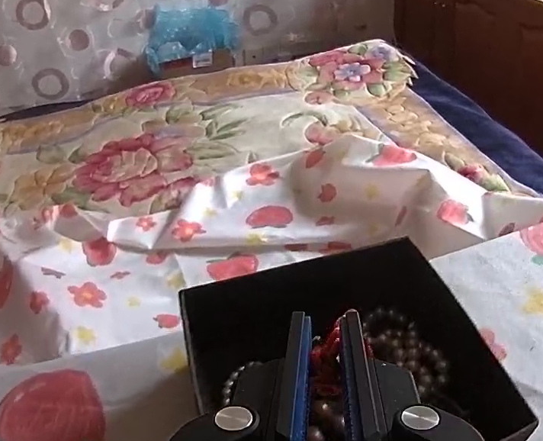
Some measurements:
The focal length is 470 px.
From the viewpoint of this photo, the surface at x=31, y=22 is sixty-three inches away.
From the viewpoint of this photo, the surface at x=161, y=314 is twenty-four inches away.
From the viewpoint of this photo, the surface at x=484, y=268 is twelve inches away.
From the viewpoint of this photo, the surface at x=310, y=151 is thirty-six inches away.
